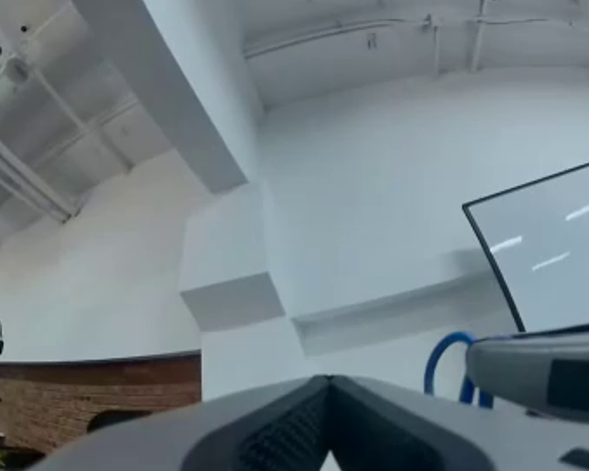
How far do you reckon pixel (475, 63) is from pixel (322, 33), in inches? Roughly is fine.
~49 in.
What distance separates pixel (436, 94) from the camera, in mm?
~1580 mm.
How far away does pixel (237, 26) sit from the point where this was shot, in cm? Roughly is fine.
~156 cm.
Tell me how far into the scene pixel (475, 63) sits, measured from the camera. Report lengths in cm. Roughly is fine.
~158 cm.
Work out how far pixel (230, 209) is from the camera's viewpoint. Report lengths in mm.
~1212 mm.
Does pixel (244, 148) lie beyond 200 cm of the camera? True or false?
False.
